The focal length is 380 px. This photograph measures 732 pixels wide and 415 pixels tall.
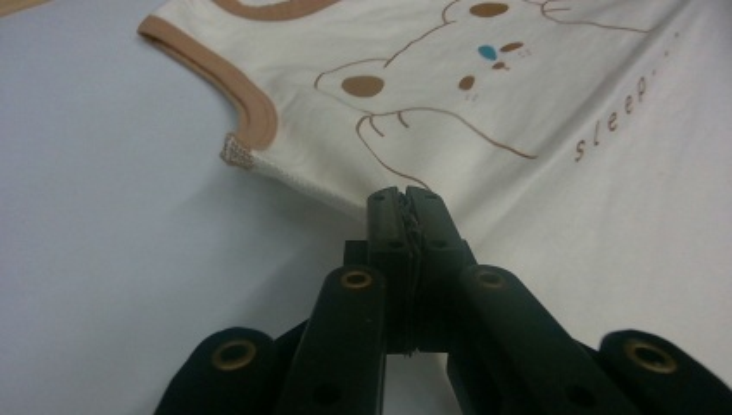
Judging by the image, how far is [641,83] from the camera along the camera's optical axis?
0.214 m

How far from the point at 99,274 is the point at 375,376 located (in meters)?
0.134

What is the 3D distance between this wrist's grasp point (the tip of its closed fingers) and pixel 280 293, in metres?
0.055

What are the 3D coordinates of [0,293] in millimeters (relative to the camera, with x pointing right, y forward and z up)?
(-130, 133, -30)

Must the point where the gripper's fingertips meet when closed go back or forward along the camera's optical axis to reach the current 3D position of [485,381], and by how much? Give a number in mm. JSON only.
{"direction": "back", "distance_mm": 54}

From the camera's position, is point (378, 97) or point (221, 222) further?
point (378, 97)

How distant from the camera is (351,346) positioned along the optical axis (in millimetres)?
56

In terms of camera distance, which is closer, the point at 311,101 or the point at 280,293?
the point at 280,293

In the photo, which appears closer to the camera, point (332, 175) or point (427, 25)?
point (332, 175)

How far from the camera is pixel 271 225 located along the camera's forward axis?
15.4cm

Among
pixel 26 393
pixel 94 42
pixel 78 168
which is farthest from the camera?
pixel 94 42

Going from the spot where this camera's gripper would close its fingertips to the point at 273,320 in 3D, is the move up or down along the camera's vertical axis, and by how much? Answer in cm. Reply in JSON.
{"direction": "down", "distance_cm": 3.3}

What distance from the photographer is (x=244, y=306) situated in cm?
13.7

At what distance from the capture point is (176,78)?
192 millimetres

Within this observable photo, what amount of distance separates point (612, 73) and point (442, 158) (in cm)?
12.9

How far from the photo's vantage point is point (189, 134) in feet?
0.574

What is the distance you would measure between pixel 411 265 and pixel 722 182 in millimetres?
197

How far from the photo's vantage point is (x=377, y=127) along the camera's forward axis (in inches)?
7.16

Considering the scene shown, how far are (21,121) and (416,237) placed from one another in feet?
0.642

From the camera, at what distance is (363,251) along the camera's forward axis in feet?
0.293

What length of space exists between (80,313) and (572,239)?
19.3 cm

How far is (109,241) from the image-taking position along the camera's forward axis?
0.146m

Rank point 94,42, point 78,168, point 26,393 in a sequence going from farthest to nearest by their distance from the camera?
point 94,42
point 78,168
point 26,393

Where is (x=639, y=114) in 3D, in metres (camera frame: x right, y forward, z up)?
(0.149, 0.203, 0.051)

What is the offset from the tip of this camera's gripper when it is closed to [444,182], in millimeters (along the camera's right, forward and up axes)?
(25, 54, 19)

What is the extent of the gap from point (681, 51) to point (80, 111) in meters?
0.344

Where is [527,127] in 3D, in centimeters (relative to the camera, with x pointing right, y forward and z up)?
(8.2, 19.1, 4.1)
